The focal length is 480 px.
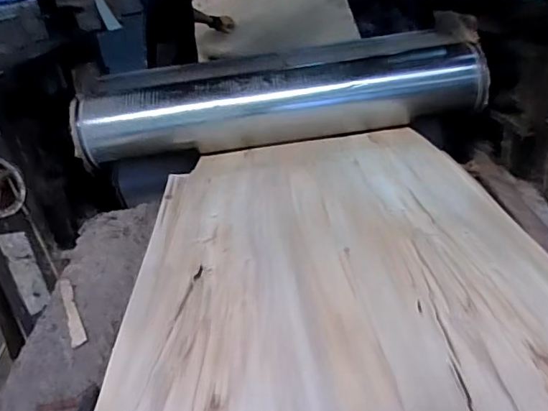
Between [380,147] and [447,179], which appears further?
[380,147]

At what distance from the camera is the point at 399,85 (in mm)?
1250

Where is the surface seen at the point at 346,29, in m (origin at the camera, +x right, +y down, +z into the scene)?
(0.411, -1.000, 2.722)

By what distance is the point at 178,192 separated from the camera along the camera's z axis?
115.5 centimetres

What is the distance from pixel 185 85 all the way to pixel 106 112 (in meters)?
0.219

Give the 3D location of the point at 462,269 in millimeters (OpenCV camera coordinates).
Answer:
(270, 91, 689)

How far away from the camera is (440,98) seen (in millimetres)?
1299

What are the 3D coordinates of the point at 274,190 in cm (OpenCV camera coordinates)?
(0.2, -3.1, 101.5)

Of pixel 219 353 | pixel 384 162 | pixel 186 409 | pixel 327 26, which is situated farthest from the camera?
pixel 327 26

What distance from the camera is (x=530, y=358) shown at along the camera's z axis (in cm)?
53.4

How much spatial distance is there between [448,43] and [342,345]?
102.8cm

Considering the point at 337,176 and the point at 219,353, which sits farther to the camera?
the point at 337,176

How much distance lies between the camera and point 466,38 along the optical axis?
131.4cm

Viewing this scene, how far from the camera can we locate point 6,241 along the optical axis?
3.959 feet

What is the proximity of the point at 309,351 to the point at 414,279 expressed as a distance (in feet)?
0.650

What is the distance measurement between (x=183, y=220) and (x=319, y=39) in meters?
2.007

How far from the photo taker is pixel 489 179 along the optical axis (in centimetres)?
121.6

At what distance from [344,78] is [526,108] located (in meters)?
0.487

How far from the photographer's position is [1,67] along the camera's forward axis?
1.084 metres

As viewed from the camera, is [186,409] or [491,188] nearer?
[186,409]

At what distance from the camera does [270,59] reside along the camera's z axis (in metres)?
1.337

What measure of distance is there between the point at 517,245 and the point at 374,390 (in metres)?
0.406

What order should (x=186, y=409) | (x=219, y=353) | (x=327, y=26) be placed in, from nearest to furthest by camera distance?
(x=186, y=409)
(x=219, y=353)
(x=327, y=26)
